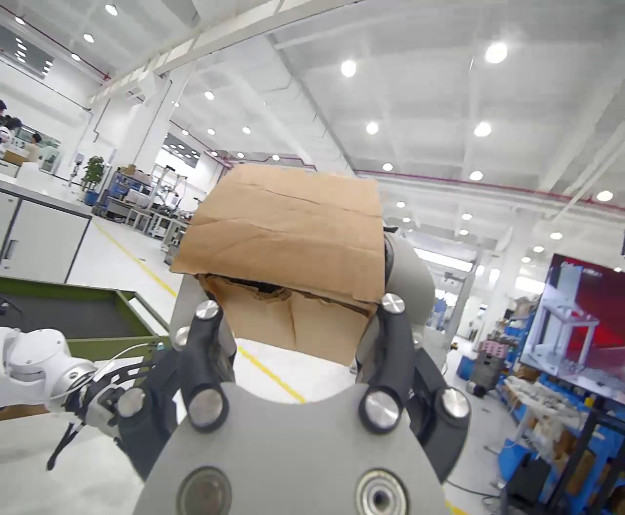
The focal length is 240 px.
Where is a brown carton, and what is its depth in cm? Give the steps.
Position in the image: (304, 235)
Endpoints: (188, 228), (384, 279)
Span in the image = √((384 - 188)² + (279 - 228)²) = 203 px
True span ≈ 7.8 cm
Depth = focal length × true span / span in the image = 240 × 7.8 / 203 = 9.2 cm
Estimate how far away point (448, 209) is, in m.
5.918
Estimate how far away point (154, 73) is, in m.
3.961
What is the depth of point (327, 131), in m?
4.868
